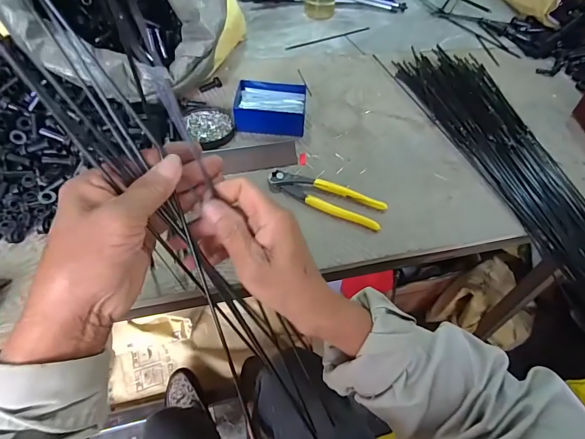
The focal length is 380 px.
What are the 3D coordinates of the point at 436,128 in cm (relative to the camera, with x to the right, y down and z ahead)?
(25.3, -15.9, 63.0)

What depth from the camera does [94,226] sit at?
0.716ft

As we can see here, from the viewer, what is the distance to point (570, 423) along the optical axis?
10.84 inches

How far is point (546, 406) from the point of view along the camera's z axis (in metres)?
0.281

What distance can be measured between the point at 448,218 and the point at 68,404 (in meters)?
0.458

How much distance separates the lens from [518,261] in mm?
1228

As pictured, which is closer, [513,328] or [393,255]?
[393,255]

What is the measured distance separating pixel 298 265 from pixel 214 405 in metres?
1.027

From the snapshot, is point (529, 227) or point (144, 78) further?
point (144, 78)

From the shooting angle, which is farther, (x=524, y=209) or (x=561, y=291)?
(x=561, y=291)

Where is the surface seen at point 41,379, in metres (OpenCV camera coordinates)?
(-0.125, 0.080, 0.209)

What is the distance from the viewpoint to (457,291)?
41.57 inches

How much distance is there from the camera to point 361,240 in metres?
0.490

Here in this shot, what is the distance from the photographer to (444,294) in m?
1.114

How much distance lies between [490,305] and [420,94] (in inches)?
25.59

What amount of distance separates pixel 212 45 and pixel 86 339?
0.485 meters

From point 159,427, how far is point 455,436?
43.6 centimetres

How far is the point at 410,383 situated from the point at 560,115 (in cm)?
64.4

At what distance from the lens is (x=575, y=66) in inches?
31.21

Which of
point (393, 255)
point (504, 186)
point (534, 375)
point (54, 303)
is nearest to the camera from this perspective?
point (54, 303)

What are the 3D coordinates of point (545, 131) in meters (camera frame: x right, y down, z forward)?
(0.461, -0.161, 0.635)

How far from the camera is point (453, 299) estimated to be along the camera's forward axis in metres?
1.079

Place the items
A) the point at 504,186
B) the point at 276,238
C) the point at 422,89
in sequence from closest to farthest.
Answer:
the point at 276,238, the point at 504,186, the point at 422,89
